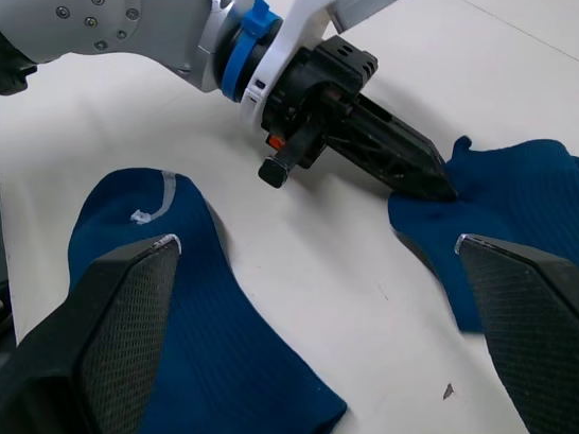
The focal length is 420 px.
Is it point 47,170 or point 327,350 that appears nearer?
point 327,350

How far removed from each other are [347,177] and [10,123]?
0.28m

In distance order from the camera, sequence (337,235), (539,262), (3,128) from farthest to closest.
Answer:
(3,128) → (337,235) → (539,262)

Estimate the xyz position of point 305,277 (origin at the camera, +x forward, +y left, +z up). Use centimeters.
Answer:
(22.6, -0.9, -3.3)

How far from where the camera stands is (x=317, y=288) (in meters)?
0.22

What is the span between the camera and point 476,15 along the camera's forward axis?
1.273ft

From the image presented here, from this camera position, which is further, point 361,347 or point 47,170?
point 47,170

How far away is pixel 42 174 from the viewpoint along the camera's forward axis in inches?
11.82

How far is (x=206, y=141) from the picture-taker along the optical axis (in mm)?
295

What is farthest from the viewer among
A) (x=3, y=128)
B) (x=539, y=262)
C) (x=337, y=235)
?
(x=3, y=128)

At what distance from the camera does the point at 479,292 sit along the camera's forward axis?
0.319ft

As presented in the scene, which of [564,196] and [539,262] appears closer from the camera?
[539,262]

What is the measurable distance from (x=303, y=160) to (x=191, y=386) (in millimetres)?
125

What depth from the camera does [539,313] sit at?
72 millimetres

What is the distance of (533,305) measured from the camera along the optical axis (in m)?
0.07

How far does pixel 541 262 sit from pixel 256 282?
164 millimetres

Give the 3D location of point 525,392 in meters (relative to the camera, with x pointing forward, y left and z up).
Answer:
(0.077, -0.044, -0.032)

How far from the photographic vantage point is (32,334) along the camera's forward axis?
0.202 feet

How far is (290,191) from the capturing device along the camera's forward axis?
26.0 cm

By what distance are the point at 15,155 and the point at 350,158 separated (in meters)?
0.26

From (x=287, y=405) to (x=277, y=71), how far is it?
15.0 cm

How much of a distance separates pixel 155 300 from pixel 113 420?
0.03m

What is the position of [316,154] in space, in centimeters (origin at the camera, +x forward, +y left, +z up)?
(22.6, -1.5, 3.4)
